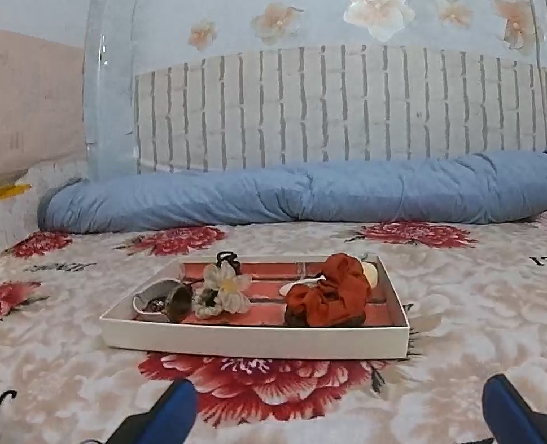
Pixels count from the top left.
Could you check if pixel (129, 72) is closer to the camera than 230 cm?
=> Yes.
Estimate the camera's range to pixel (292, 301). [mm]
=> 355
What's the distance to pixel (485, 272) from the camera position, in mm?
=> 474
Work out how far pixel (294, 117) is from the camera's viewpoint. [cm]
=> 133.3
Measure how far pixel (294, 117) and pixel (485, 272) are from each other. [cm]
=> 102.0
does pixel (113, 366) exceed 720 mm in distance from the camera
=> No.
